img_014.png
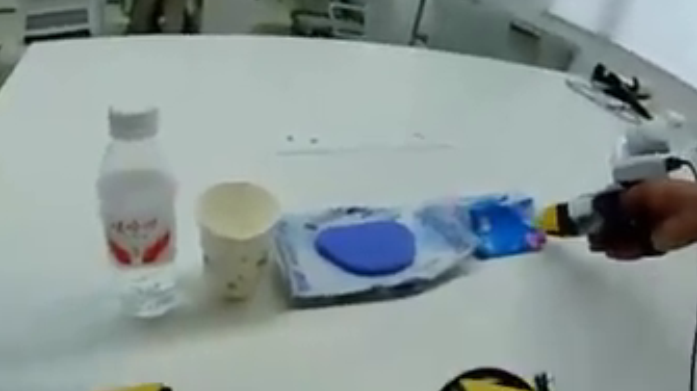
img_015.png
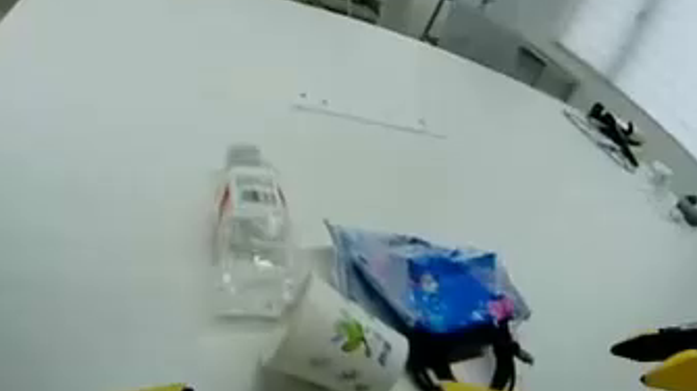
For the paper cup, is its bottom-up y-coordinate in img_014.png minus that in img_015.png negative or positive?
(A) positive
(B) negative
A
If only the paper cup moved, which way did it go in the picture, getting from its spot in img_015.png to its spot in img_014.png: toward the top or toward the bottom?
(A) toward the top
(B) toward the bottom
A
